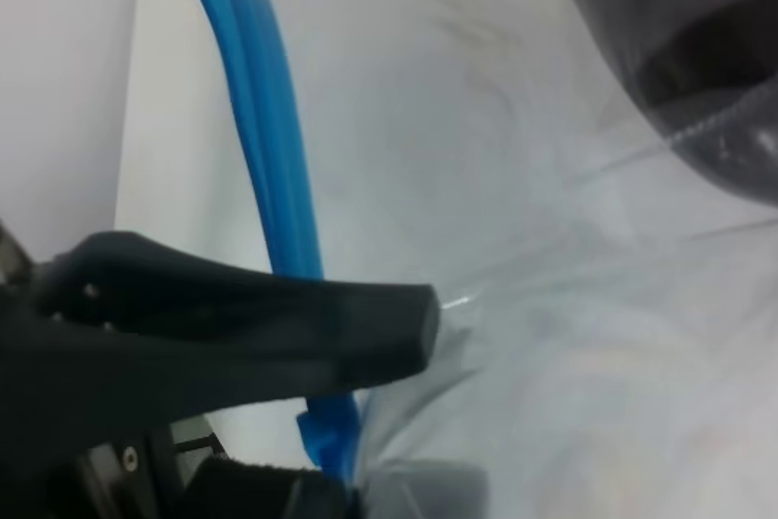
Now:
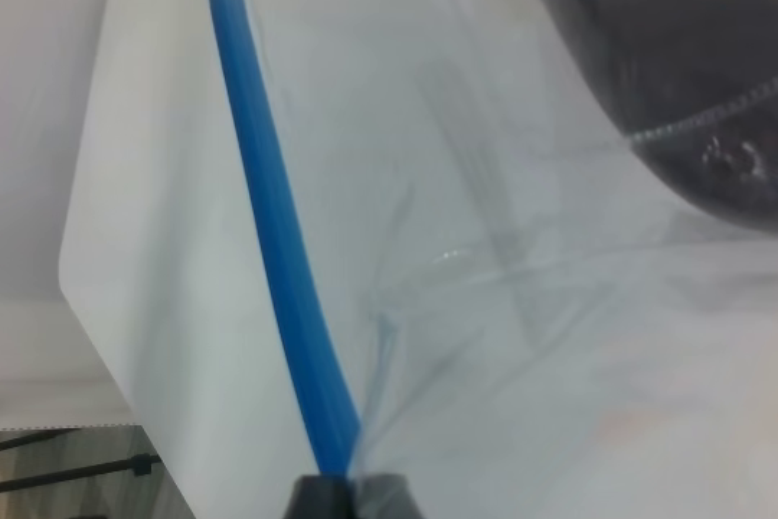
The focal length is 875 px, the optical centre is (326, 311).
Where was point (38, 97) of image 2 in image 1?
[80, 75]
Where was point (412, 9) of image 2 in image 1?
out of view
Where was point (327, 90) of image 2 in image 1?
[348, 30]
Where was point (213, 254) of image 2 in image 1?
[249, 219]
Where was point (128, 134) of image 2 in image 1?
[164, 103]
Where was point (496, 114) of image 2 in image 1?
[525, 35]
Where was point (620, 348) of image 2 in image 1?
[672, 286]
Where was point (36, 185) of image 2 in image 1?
[87, 165]
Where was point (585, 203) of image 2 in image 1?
[627, 125]
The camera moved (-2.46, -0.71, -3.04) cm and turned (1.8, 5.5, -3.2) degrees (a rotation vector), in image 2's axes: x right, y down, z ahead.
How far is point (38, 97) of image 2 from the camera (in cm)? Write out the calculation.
In image 1: (80, 75)
Lens distortion: small
Without the rotation = (80, 75) rotated by (-1.8, -5.5, 3.2) degrees = (2, 81)
Disparity in x = 2 − 38 = -36 px
Pixels from centre = 2 − 326 = -324 px
Depth = (focal length × move right − pixels from centre × move ahead) ÷ disparity = (875 × (-2.46) − (-324) × (-3.04)) ÷ (-36) = (-2152.5 − 984.96) ÷ (-36) = -3137.46 ÷ (-36) = 87.2 cm
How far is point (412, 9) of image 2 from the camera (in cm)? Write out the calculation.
In image 1: out of view, so can't triangulate
Depth by eye ≈ 43.1 cm
